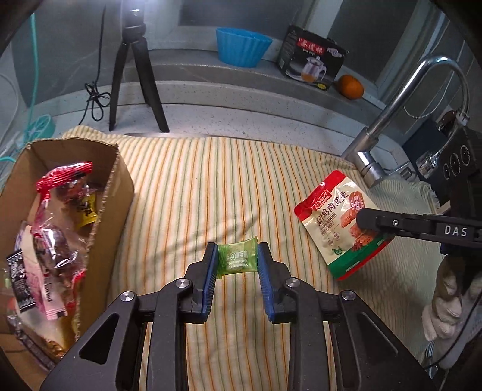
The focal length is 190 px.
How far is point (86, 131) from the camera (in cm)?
20.7
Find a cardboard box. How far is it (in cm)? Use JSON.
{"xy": [120, 192], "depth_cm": 13.2}
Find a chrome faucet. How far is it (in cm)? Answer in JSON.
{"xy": [382, 118], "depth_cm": 20.3}
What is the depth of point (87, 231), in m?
0.14
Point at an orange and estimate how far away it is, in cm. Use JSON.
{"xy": [350, 87], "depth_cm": 31.9}
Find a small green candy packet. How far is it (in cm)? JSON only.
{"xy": [237, 263], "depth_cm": 12.2}
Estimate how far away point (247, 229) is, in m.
0.18
